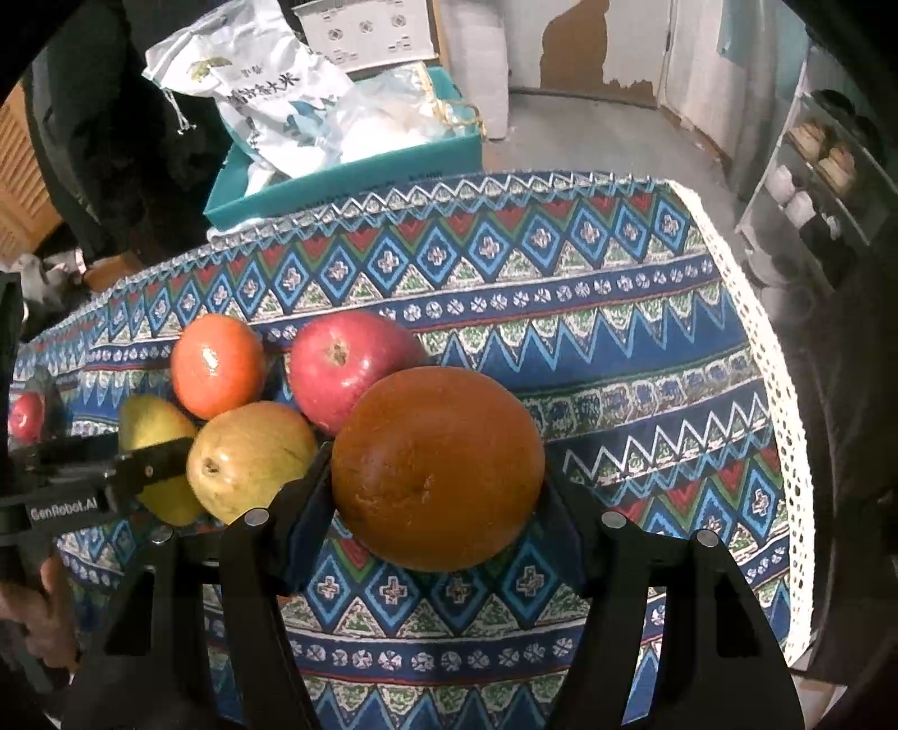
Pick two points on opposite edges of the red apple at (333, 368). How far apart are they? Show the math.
True span ≈ 6.2 cm
Edges: (294, 400), (393, 321)
Span in pixels = √((393 − 294)² + (400 − 321)²) = 127 px
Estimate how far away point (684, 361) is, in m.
0.171
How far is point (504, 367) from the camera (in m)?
0.199
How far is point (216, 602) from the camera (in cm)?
14.6
